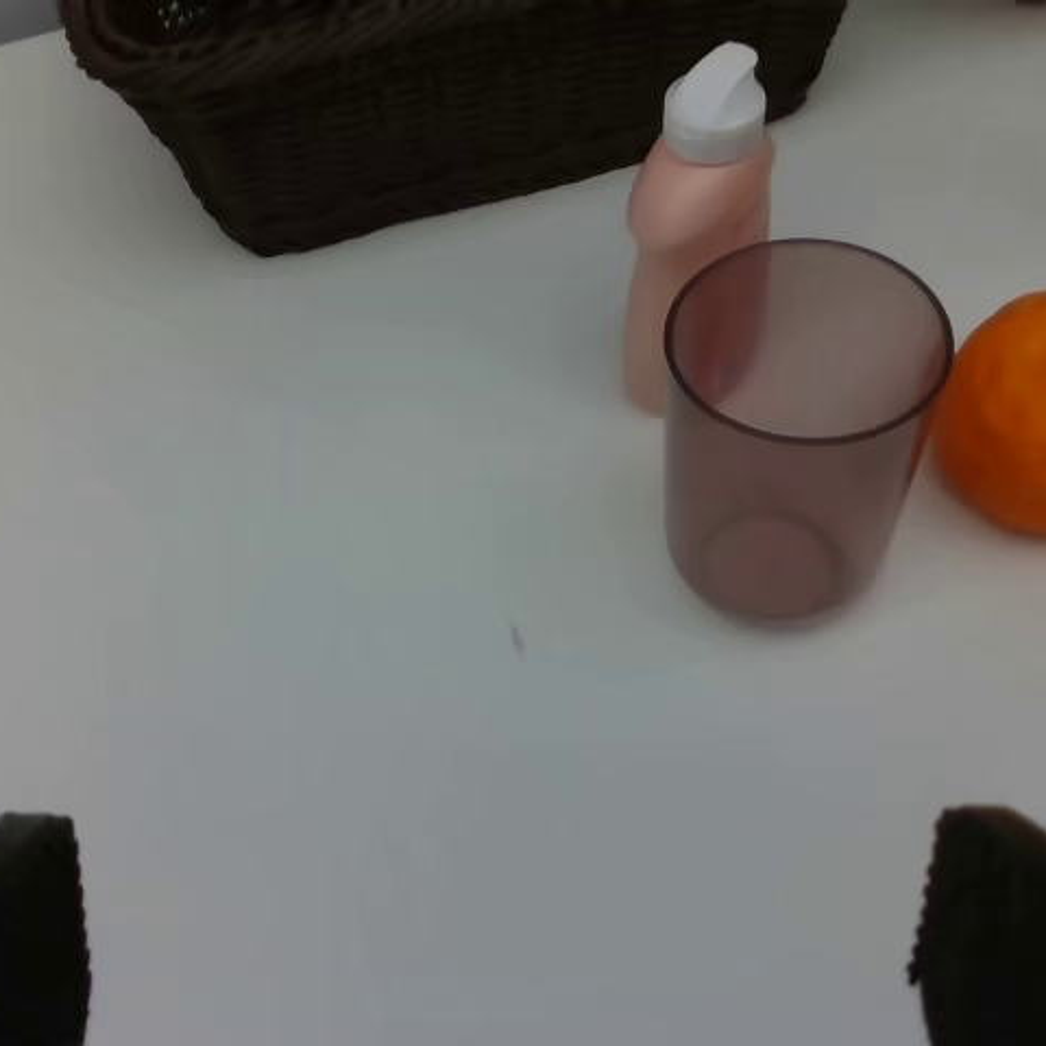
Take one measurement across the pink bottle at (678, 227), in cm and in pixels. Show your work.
Physical size ≈ 4.5 cm
Opposite edges: (629, 225), (769, 232)
Apparent size = √((769 - 629)² + (232 - 225)²) = 140 px
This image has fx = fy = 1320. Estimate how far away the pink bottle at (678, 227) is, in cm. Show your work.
Depth = focal length × physical size / apparent size = 1320 × 4.5 / 140 = 42.4 cm
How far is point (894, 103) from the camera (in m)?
0.535
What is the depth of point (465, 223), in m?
0.510
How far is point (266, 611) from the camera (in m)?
0.415
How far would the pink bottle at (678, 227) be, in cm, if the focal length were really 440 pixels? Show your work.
Depth = focal length × physical size / apparent size = 440 × 4.5 / 140 = 14.1 cm
